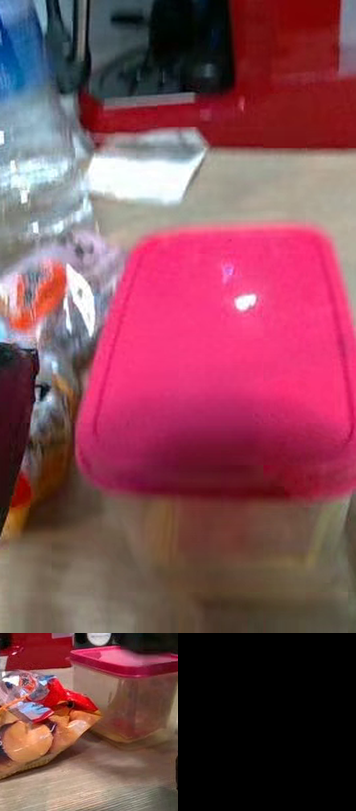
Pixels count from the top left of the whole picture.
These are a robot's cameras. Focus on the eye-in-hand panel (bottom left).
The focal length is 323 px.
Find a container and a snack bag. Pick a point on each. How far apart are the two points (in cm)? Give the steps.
Container: at (128, 690), depth ≈ 24.1 cm
Snack bag: at (25, 730), depth ≈ 21.1 cm
Difference in the image plane ≈ 8.0 cm
Depth difference = 24.1 - 21.1 = 3.0 cm
Distance = sqrt(difference in the image plane^2 + depth difference^2) = sqrt(8.0^2 + 3.0^2) = 8.5 cm
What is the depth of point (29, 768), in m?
0.22
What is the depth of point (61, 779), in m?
0.22
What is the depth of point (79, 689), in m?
0.29
